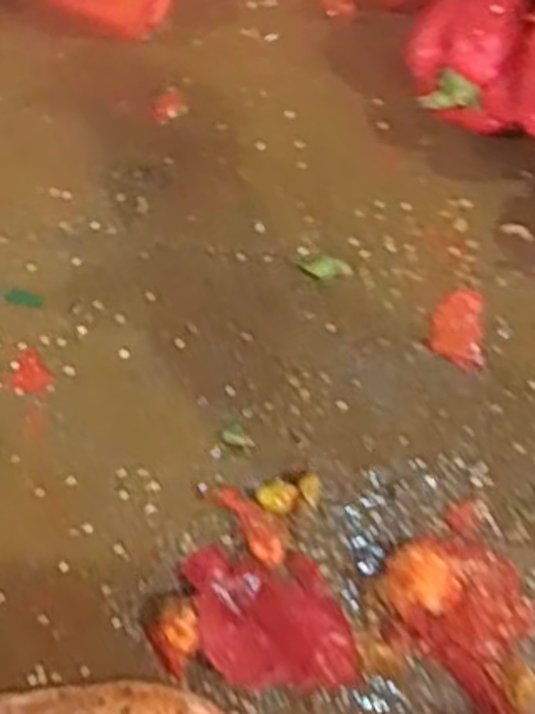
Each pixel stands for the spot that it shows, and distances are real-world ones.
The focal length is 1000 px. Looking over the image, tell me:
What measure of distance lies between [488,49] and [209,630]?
0.382 metres

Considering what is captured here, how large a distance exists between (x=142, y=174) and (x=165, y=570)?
25.1cm

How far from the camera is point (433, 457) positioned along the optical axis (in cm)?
62.8

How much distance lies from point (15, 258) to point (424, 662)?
0.345 m

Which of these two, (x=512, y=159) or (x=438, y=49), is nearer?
(x=438, y=49)

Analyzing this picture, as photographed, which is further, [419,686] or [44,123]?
[44,123]

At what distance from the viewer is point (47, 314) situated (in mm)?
636

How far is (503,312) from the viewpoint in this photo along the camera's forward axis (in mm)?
649

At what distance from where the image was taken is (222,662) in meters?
0.593

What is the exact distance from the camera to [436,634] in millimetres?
595

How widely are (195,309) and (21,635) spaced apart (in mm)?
221

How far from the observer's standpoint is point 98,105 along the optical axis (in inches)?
25.85

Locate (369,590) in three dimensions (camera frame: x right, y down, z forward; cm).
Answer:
(5.7, 13.1, 59.7)

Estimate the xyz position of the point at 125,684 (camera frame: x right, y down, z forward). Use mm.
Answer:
(-83, 186, 596)

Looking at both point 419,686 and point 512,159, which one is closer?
point 419,686

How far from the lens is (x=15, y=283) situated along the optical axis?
63.6 centimetres

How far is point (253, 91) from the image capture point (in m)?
0.666

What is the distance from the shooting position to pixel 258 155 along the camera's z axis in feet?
2.161

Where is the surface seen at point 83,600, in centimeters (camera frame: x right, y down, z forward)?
(-11.1, 14.3, 61.1)

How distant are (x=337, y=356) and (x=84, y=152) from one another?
215mm

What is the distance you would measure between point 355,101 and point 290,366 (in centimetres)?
18.7
